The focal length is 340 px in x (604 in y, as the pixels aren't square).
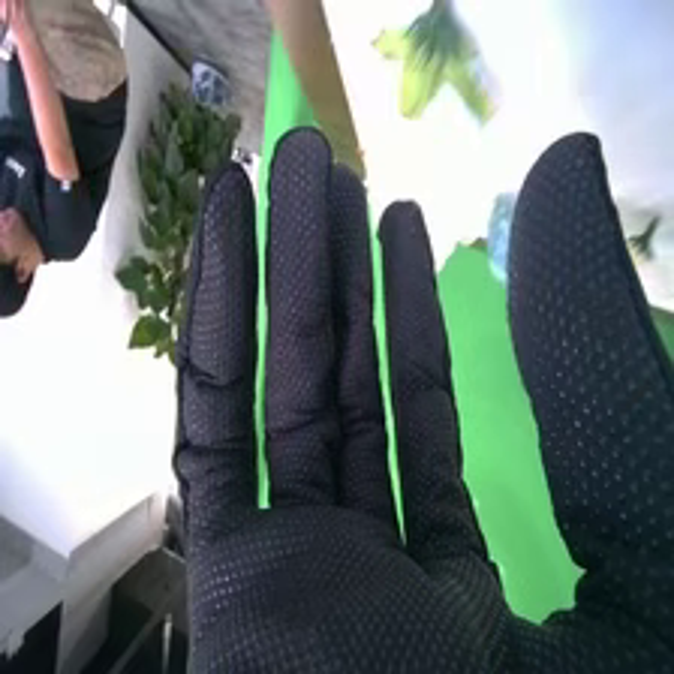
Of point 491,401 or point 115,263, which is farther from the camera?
point 115,263

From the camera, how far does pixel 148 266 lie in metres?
2.721

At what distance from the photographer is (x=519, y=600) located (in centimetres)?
119.5

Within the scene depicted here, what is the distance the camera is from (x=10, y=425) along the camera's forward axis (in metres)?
2.632

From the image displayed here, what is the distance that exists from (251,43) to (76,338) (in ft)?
5.961

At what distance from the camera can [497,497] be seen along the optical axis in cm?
118.7

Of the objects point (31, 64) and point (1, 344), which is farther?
point (1, 344)

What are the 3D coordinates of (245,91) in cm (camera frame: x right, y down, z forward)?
(-82.3, -118.5, 293.3)

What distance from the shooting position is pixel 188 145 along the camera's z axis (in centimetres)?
258.8

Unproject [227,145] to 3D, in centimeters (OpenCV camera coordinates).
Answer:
(-91.3, -85.9, 273.8)

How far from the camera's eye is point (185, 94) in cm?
271.6

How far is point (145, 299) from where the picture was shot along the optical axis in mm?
2744

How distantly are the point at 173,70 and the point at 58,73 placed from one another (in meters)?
1.627

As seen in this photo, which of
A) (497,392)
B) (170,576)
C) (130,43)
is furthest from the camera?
(170,576)

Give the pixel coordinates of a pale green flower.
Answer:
[428,58]

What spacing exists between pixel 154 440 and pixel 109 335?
3.175 feet

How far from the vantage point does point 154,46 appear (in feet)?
8.390

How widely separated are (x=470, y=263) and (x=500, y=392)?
273 millimetres
